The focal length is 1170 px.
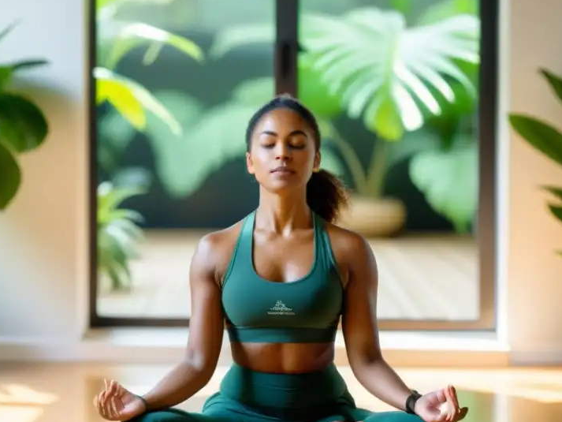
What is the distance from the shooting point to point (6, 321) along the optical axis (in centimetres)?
455

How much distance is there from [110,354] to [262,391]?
181 centimetres

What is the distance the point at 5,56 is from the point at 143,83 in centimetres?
57

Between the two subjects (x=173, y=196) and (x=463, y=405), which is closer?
(x=463, y=405)

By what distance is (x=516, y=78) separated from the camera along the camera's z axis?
450 cm

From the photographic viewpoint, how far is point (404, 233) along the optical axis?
4.77m

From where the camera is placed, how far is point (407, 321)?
4.76 m

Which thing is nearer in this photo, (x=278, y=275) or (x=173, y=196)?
(x=278, y=275)

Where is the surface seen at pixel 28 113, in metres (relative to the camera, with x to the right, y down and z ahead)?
(-0.91, -0.35, 4.20)

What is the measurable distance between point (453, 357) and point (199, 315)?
6.24ft

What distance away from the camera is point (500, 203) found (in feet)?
15.2

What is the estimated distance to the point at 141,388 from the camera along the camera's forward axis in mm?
3986

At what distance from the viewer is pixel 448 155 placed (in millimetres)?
4758

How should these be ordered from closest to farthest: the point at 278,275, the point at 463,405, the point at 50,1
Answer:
the point at 278,275
the point at 463,405
the point at 50,1

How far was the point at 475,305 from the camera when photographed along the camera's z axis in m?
4.78

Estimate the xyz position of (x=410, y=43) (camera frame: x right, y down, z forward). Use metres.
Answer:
(0.52, -0.67, 4.69)

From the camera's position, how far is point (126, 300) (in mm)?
4824

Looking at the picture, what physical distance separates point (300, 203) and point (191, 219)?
6.79 feet

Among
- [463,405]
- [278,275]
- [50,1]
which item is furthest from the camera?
[50,1]

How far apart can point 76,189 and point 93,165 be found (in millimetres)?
209

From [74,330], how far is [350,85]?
4.80 feet

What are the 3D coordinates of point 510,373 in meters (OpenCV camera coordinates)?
(0.85, 0.60, 4.31)

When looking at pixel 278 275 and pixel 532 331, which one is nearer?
pixel 278 275
